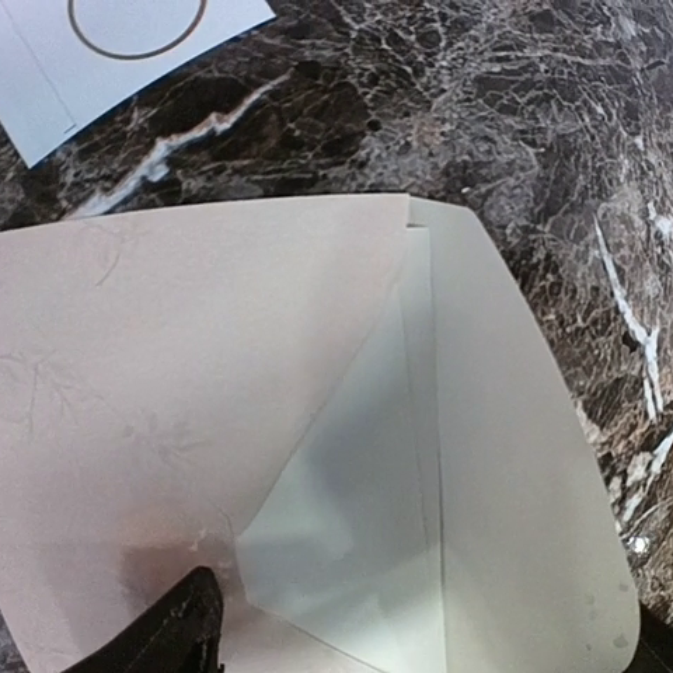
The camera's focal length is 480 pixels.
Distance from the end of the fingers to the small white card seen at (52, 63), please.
13.8 cm, roughly.
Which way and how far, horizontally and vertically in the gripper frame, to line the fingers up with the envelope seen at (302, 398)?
Go 2.0 cm to the left and 3.4 cm up.
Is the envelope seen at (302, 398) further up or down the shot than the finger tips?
The envelope seen at (302, 398) is further up in the shot.
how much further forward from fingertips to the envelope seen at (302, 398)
Still 2.4 cm.
